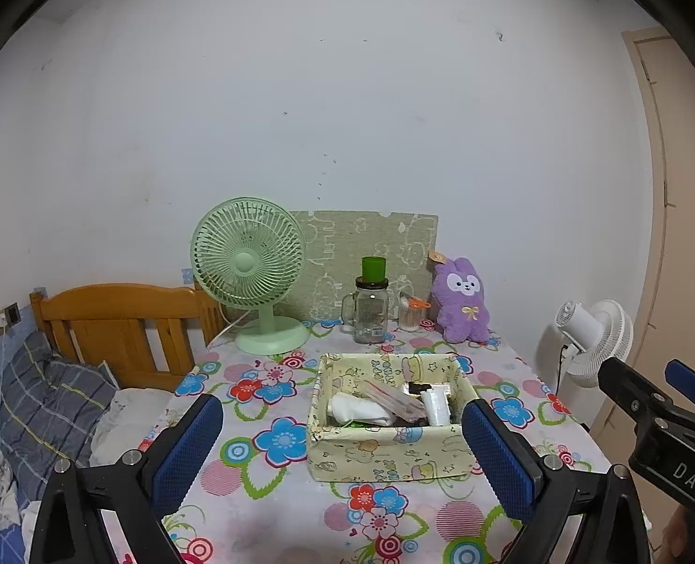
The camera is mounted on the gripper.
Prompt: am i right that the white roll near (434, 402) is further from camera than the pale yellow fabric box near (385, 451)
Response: yep

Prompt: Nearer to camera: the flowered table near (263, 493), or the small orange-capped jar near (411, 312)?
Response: flowered table

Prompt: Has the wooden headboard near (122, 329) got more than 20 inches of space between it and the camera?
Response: yep

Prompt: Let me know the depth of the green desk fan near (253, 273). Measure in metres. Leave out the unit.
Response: 0.491

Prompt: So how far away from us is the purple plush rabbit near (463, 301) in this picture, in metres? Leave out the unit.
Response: 0.643

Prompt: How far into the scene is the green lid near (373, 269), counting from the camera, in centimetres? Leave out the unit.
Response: 60.6

